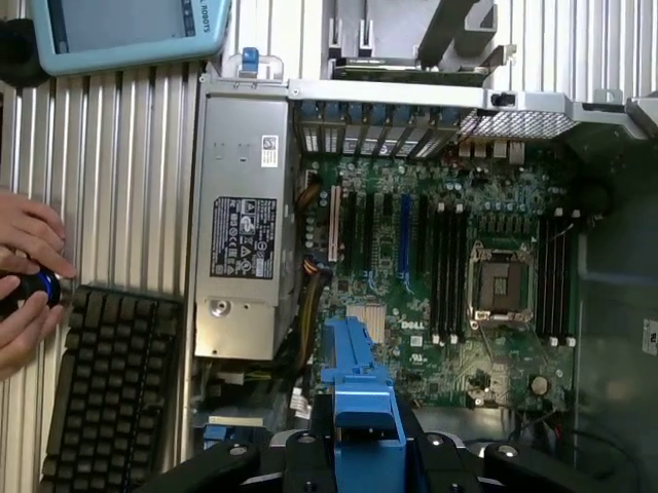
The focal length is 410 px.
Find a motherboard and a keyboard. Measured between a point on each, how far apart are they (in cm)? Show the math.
Motherboard: pixel (442, 267), depth ≈ 47.1 cm
Keyboard: pixel (109, 400), depth ≈ 45.2 cm
Difference across the image ≈ 40.8 cm
Depth difference = 47.1 - 45.2 = 1.9 cm
Straight-line distance = √(difference across the image² + depth difference²) = √(40.8² + 1.9²) = 40.8 cm
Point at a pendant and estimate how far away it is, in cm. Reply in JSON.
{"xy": [123, 31], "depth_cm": 46.5}
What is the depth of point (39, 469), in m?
0.487
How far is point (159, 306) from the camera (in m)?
0.464
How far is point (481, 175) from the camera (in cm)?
47.2
